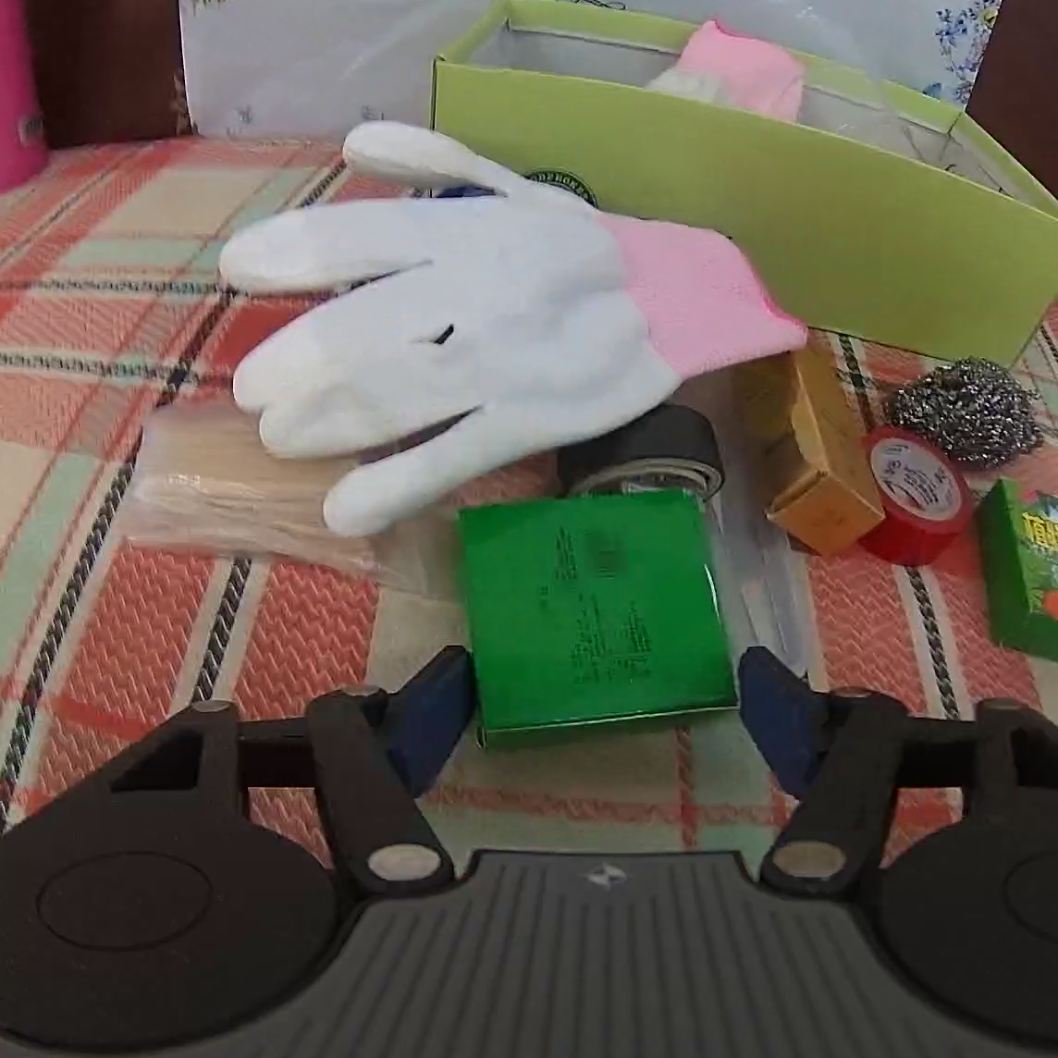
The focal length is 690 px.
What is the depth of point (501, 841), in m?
0.14
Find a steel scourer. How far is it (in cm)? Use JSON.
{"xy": [966, 420], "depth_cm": 22.2}
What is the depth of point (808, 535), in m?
0.20
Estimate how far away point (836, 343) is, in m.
0.28
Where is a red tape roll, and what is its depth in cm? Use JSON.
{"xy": [916, 508], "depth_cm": 20.5}
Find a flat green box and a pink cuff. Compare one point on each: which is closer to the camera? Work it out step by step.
Flat green box: at (596, 609), depth ~ 16.1 cm
Pink cuff: at (707, 296), depth ~ 20.4 cm
Comparison: 16.1 < 20.4
Answer: flat green box
